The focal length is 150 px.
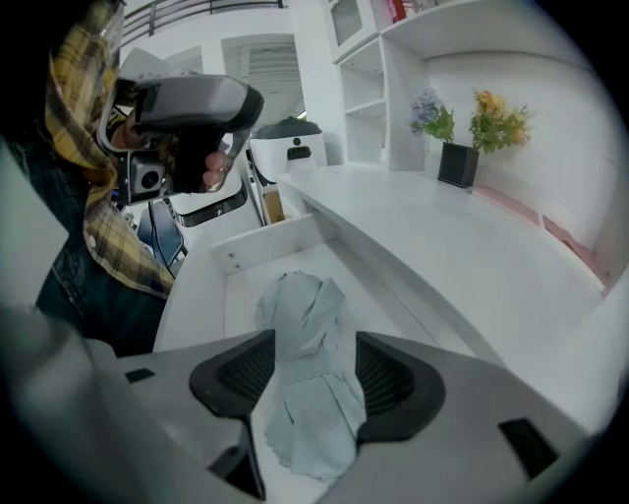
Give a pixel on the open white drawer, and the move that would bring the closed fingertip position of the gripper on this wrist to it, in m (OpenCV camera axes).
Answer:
(202, 295), offset (-0.166, 0.007, 0.086)

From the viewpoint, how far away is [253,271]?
316 millimetres

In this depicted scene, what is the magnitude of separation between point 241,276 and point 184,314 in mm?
174

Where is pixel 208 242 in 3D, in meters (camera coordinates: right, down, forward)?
(-0.221, -0.029, 0.269)

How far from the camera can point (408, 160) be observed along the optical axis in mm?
450

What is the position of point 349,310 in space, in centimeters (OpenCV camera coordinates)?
(5.4, 8.5, 22.5)

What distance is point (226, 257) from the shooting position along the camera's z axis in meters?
0.29

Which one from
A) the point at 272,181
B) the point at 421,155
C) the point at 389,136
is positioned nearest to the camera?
the point at 389,136

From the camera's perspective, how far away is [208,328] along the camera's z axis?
0.17 meters

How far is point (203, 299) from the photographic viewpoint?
0.19 metres

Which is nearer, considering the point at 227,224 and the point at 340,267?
the point at 340,267

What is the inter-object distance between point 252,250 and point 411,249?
28.8 cm

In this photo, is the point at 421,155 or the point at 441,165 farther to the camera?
the point at 421,155

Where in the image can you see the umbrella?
(305, 384)

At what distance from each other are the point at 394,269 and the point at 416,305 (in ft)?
0.40

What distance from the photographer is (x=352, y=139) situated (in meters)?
0.58

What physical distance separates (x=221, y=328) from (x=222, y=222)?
0.91m

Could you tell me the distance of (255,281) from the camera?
29.3 cm

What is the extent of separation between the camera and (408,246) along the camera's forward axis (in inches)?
5.05
